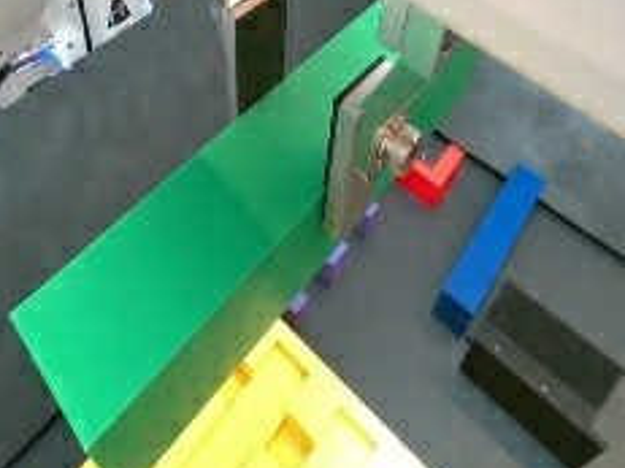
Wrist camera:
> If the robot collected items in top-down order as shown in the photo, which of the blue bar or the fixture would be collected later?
the fixture
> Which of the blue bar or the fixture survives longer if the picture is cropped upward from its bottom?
the blue bar
